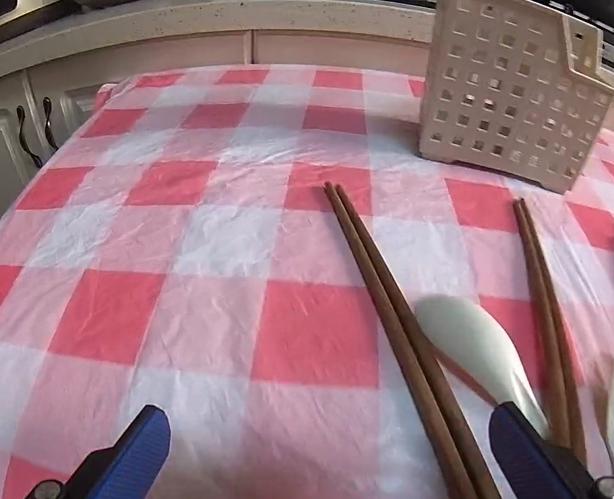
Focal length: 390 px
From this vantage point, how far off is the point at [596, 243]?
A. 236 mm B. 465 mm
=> A. 236 mm
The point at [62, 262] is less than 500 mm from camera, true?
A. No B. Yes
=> B. Yes
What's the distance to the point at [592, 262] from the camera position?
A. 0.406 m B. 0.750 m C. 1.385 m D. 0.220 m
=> D. 0.220 m
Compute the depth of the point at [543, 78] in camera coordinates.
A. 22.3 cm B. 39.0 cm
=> A. 22.3 cm
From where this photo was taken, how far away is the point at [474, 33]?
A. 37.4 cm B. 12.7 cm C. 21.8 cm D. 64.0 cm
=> C. 21.8 cm
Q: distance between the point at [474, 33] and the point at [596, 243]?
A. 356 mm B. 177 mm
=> B. 177 mm
